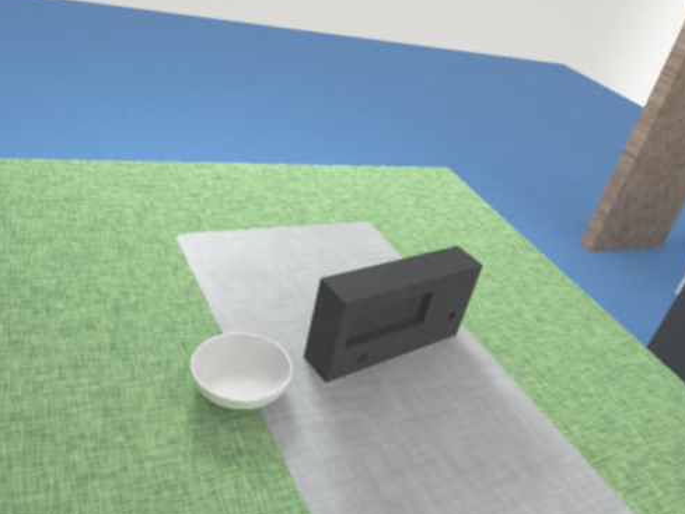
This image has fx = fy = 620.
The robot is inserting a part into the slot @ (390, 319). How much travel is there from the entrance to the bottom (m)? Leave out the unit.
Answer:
0.01
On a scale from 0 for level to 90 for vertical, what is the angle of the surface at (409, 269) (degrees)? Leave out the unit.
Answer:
0
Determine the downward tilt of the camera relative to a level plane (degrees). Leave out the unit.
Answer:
31
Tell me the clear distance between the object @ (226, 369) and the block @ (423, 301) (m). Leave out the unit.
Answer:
0.03
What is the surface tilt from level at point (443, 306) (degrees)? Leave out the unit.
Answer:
90
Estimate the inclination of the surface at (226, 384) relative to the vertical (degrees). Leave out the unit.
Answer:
90
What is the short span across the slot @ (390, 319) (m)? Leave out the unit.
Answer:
0.04
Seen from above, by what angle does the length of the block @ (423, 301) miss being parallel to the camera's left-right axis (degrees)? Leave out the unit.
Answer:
36
